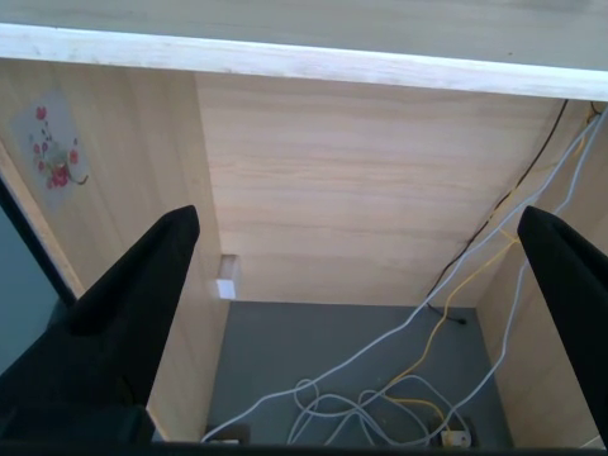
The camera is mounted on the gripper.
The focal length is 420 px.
* **proximity winner the surface at (204, 279) vs the surface at (119, 204):** The surface at (119, 204).
* **proximity winner the surface at (454, 308) vs the surface at (288, 162):** The surface at (288, 162).
* **proximity winner the surface at (405, 114) vs the surface at (424, 236):** The surface at (405, 114).
* **depth reading for the surface at (346, 243):** 1000 mm.
* **Euclidean the surface at (454, 308)–the surface at (119, 204):** 960 mm.
